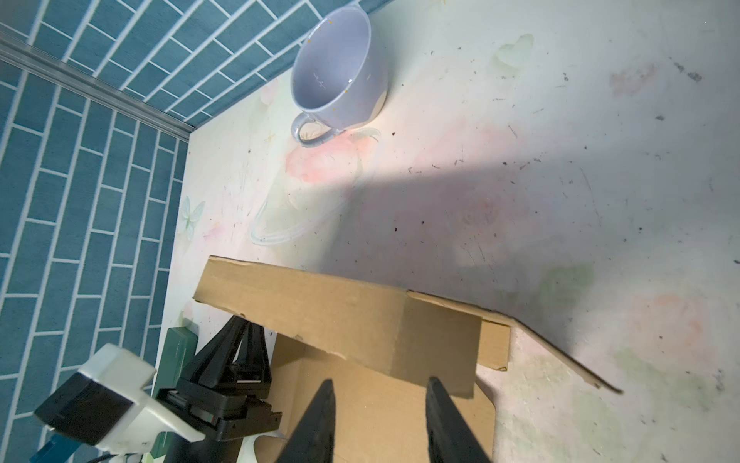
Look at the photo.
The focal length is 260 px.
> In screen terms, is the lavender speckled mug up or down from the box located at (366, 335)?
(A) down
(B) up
(B)
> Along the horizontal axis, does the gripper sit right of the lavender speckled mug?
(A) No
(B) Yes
(B)
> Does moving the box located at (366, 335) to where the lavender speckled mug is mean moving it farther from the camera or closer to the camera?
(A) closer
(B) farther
(B)
